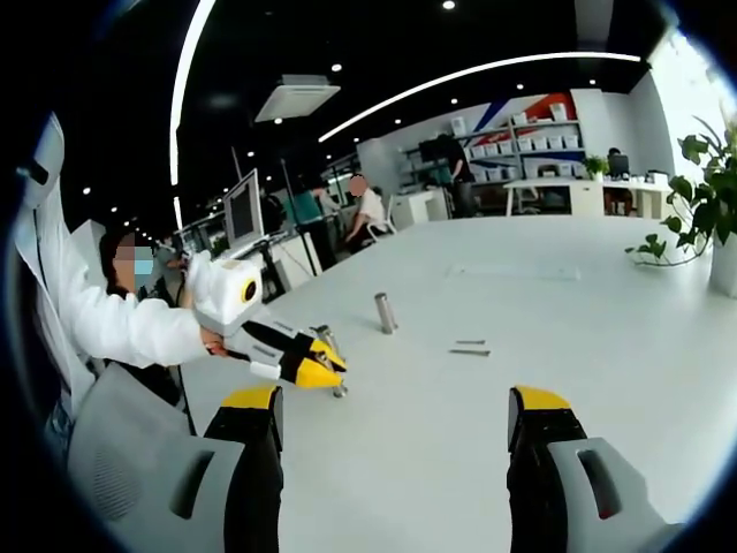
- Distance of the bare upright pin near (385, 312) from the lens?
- about 373 millimeters
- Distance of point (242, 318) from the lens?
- about 226 millimeters
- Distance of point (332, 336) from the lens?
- about 317 millimeters
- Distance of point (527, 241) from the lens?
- about 609 millimeters
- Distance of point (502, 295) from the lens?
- about 396 millimeters
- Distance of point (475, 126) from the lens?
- about 4499 millimeters
